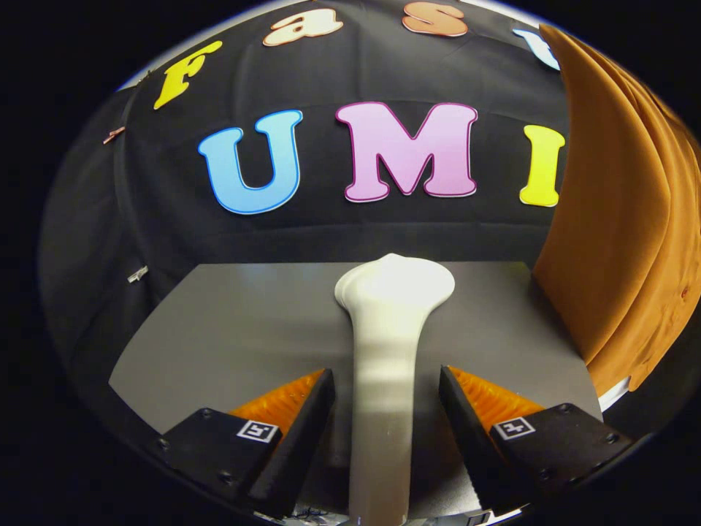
Prompt: Distance of point (x=480, y=204) from camera < 100cm?
A. No
B. Yes
Response: B. Yes

Prompt: Relative to the camera, is point (x=560, y=285) nearer than point (x=331, y=125)?
A. No
B. Yes
Response: B. Yes

Prompt: Of point (x=475, y=169) and point (x=332, y=313), which has the smaller depth?
A. point (x=475, y=169)
B. point (x=332, y=313)
Response: B. point (x=332, y=313)

Prompt: How far does the camera sit from point (x=426, y=210)?
A. 251.4cm
B. 30.0cm
C. 61.0cm
D. 123.8cm
Response: C. 61.0cm

Prompt: Please give distance of point (x=418, y=220) from point (x=331, y=125).
A. 37.7cm
B. 8.7cm
C. 18.1cm
D. 4.2cm
Response: A. 37.7cm

Prompt: Report the depth value at point (x=418, y=220).
A. 148.0cm
B. 62.7cm
C. 40.8cm
D. 96.3cm
Response: B. 62.7cm

Prompt: Distance from point (x=426, y=210) to point (x=475, y=169)?
A. 11.2cm
B. 19.2cm
Response: B. 19.2cm

Prompt: Any idea how far point (x=332, y=313) is from point (x=560, y=285)?
A. 12.8cm
B. 24.0cm
Response: B. 24.0cm

